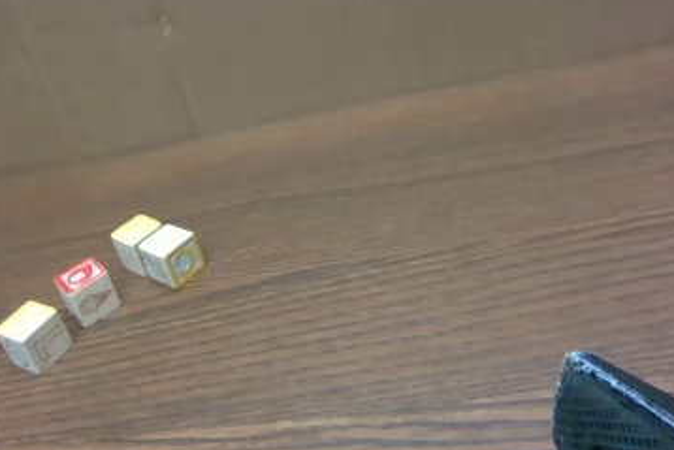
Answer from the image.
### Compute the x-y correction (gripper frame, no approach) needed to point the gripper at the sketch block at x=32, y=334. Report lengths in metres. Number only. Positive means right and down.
-0.14, 0.18

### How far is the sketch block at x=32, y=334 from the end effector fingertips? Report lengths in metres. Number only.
0.33

